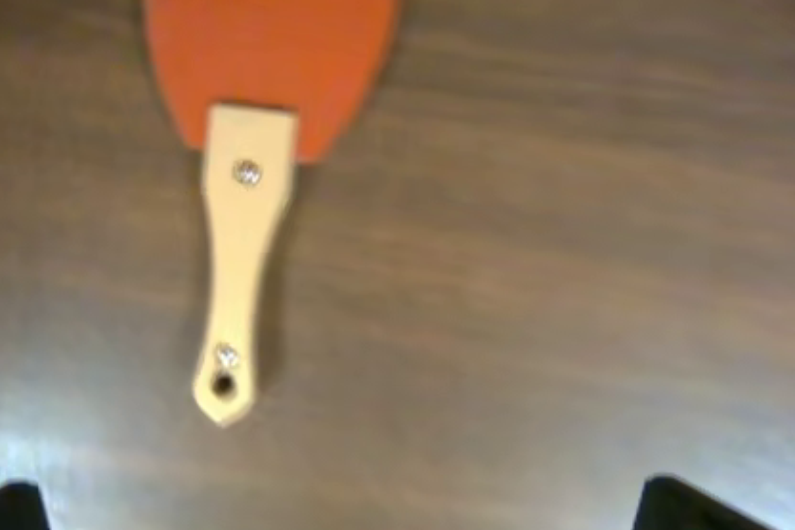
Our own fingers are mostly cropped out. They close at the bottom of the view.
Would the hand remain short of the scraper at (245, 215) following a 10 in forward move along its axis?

No

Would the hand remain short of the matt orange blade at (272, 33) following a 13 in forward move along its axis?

No

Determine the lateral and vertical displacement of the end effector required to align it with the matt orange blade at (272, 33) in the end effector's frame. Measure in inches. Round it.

Move 1 in to the left and 2 in up.

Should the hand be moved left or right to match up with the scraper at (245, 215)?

Left, no doubt.

